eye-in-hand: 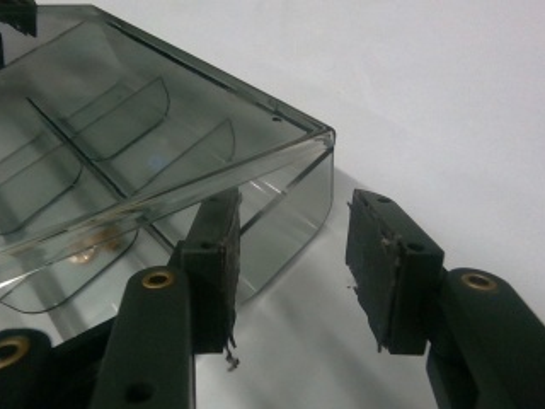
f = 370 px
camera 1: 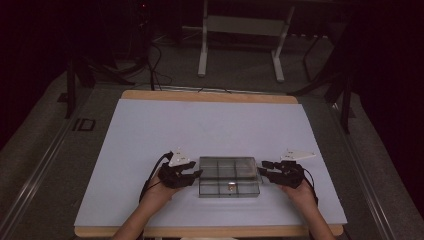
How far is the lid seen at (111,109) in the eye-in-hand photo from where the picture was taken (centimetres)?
23

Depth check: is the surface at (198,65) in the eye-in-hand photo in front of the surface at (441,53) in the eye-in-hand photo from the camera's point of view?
yes

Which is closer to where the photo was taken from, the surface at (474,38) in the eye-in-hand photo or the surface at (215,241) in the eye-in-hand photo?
surface at (215,241) in the eye-in-hand photo

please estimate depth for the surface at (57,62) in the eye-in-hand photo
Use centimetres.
21

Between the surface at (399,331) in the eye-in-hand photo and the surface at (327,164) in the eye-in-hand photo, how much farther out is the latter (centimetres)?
5

